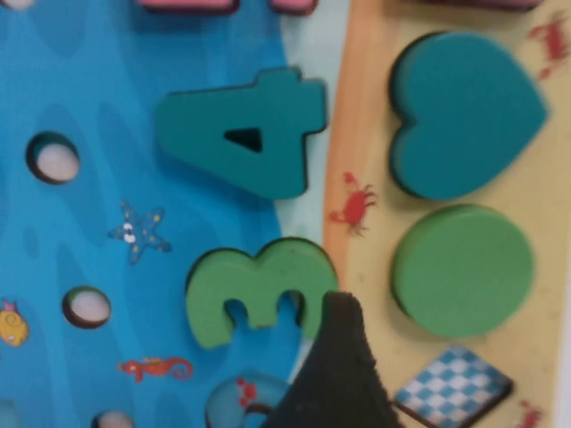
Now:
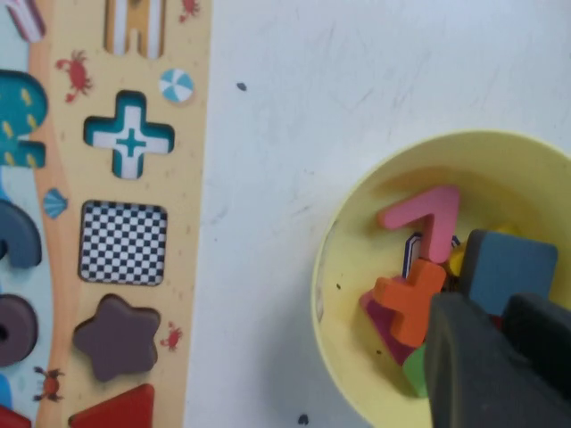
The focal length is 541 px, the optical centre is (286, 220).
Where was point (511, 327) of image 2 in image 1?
on the gripper
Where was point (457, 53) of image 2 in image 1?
out of view
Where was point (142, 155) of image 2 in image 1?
out of view
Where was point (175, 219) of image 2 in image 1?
out of view
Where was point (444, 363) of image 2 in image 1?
on the gripper
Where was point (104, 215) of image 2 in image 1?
out of view
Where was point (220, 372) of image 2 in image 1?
out of view
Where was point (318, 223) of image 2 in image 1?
out of view
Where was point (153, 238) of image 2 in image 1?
out of view
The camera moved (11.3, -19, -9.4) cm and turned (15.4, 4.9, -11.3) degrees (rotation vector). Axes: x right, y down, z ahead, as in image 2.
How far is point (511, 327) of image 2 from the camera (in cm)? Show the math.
Match in image 1: it moves with the camera, so can't triangulate
Estimated depth ≈ 11.4 cm
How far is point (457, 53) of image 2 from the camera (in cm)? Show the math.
Match in image 1: out of view, so can't triangulate
Estimated depth ≈ 22.9 cm
